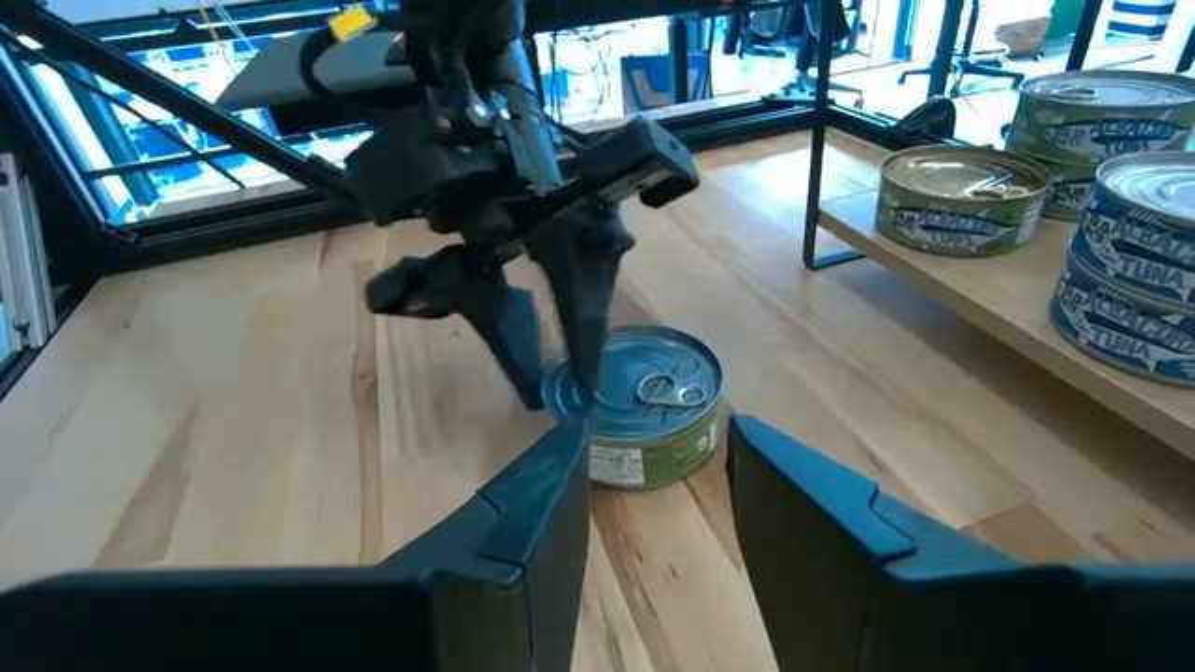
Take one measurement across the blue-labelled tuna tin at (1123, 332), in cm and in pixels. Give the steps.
Real size ≈ 2.8 cm
Opposite edges: (1109, 362), (1141, 299)
Size in the image = √((1141 − 1109)² + (362 − 299)²) = 71 px
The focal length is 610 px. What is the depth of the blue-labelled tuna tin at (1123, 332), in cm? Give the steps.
Depth = focal length × real size ÷ size in the image = 610 × 2.8 ÷ 71 = 24.1 cm
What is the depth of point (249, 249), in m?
0.54
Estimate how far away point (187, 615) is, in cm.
3.5
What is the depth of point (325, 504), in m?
0.28
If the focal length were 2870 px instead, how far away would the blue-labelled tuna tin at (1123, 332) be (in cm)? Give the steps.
Depth = focal length × real size ÷ size in the image = 2870 × 2.8 ÷ 71 = 113.2 cm
